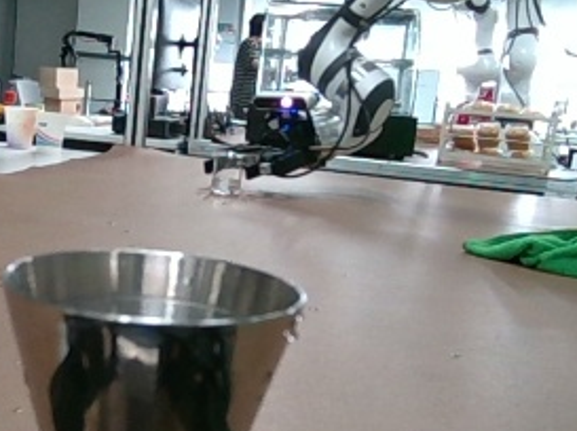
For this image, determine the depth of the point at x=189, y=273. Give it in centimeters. 14.3 centimeters
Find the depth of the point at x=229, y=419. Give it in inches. 4.6 inches
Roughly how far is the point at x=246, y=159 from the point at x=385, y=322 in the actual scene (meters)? 0.775 meters
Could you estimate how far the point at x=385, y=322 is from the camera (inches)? 23.4 inches
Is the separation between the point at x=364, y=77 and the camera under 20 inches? no
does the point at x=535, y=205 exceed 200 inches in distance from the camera no
